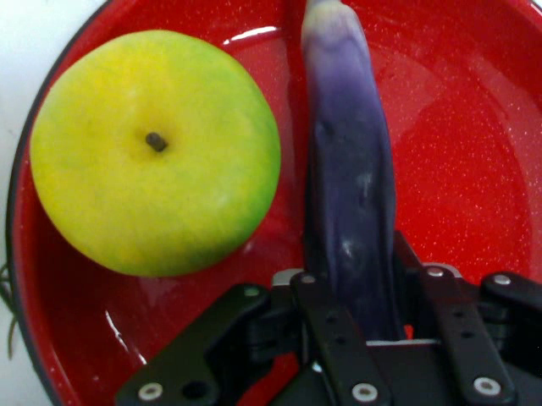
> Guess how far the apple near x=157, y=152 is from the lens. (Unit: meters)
0.156m.
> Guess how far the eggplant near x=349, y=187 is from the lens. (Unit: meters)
0.171m.
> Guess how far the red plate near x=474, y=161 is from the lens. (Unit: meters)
0.230m.
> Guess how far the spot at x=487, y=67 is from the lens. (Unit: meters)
0.228m.
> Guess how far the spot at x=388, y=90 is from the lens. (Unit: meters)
0.232m.
